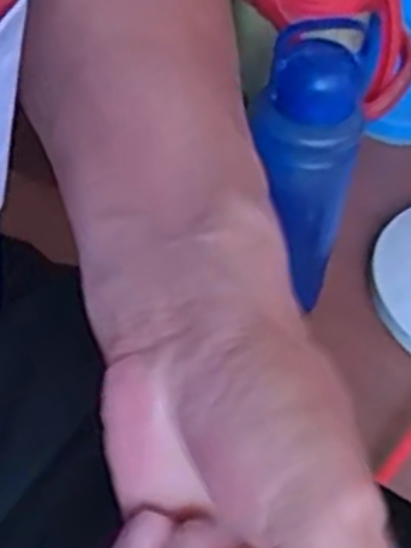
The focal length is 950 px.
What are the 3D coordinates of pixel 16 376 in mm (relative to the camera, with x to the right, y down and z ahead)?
(-74, 40, 366)

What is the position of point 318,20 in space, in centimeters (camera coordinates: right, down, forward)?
(10.8, -24.2, 94.8)

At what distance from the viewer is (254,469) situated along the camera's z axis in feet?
0.77

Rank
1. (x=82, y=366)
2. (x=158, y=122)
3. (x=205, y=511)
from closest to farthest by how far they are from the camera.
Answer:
(x=205, y=511), (x=158, y=122), (x=82, y=366)

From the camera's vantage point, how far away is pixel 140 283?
0.29 meters

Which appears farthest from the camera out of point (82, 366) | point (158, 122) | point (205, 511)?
point (82, 366)

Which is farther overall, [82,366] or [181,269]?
[82,366]

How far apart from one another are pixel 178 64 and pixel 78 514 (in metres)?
0.17

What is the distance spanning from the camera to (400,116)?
1213 mm

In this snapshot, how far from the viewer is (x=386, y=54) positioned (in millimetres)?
1013

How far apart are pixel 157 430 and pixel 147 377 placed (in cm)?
1.5

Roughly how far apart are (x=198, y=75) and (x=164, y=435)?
5.10 inches

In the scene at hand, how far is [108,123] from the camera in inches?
12.53

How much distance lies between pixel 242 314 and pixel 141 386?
0.124 ft

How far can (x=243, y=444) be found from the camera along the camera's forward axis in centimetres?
23.7

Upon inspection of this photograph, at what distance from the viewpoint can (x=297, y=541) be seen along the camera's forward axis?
0.741ft

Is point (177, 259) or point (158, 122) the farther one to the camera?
point (158, 122)

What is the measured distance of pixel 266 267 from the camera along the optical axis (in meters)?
0.28

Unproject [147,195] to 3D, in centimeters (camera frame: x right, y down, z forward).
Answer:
(-1.8, -2.4, 29.9)

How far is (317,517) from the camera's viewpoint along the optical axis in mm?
224

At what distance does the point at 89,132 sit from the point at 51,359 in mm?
103

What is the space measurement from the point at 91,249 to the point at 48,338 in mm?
90
